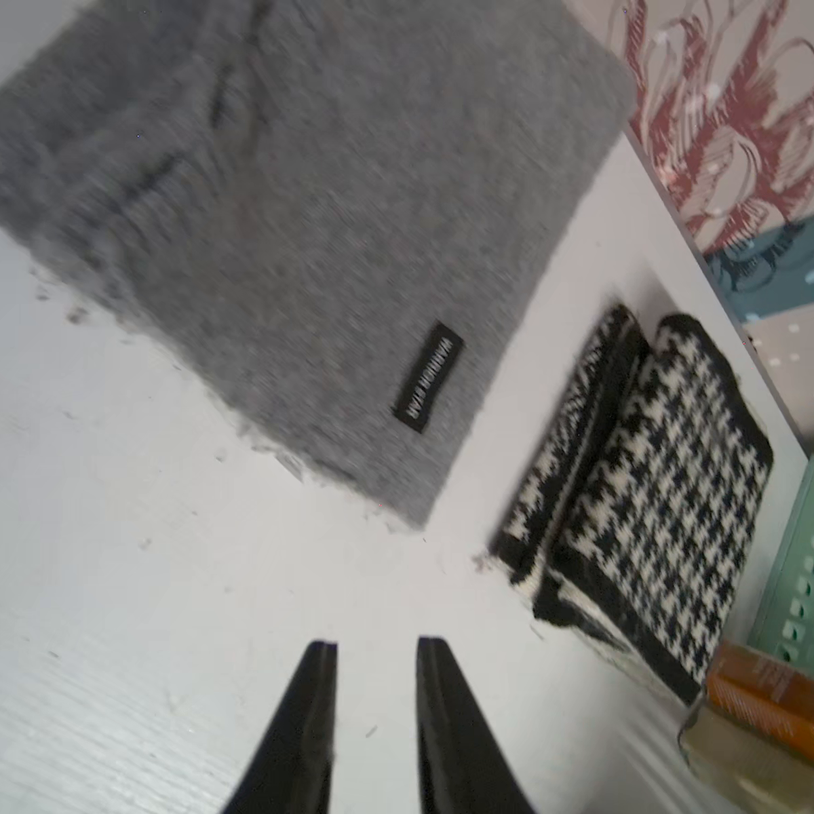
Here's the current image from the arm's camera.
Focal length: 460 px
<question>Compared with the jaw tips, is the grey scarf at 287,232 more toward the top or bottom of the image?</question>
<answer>The grey scarf at 287,232 is closer to the top edge than the jaw tips.</answer>
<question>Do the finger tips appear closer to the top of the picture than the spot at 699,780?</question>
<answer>Yes.</answer>
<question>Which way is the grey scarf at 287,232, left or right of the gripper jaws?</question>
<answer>Going by the photo, left.</answer>
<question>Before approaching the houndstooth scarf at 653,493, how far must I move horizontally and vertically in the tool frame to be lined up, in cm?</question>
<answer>It's 17.2 cm to the right and 9.1 cm down.</answer>
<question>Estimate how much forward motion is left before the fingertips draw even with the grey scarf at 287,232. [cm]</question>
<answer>Still 13.2 cm.</answer>
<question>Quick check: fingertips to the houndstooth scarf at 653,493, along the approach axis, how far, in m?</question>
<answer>0.168 m.</answer>
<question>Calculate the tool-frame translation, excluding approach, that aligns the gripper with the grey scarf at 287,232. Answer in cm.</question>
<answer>Aligning the claw with the grey scarf at 287,232 in the gripper frame takes 3.8 cm to the left and 6.1 cm up.</answer>
